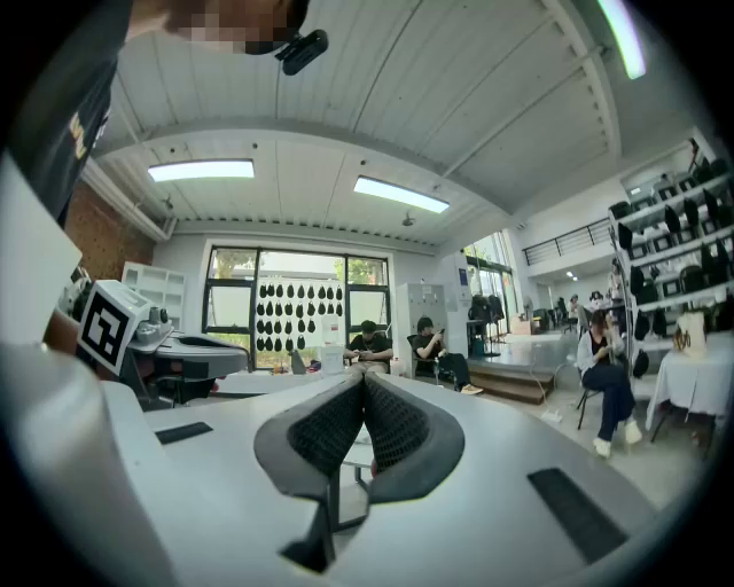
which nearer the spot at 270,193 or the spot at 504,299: the spot at 270,193
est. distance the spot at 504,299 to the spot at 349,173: 5.7 metres
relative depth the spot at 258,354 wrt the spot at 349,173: 0.8 metres
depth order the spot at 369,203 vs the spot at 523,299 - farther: the spot at 523,299
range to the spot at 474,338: 3.7 metres
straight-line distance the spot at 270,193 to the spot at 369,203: 1.4 metres
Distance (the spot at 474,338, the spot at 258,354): 4.6 metres
